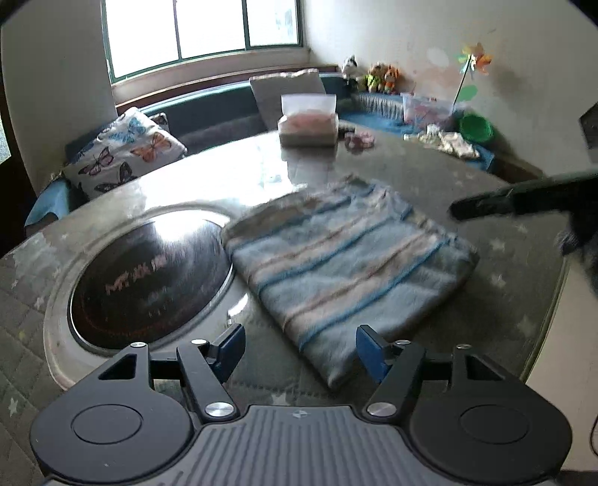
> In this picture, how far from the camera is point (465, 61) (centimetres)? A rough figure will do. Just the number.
126
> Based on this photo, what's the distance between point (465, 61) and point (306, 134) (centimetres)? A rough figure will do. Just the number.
169
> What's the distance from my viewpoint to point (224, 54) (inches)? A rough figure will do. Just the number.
81
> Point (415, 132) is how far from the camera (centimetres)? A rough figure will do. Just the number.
163
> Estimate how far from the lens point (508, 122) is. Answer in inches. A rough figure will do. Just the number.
52
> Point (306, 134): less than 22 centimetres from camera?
no
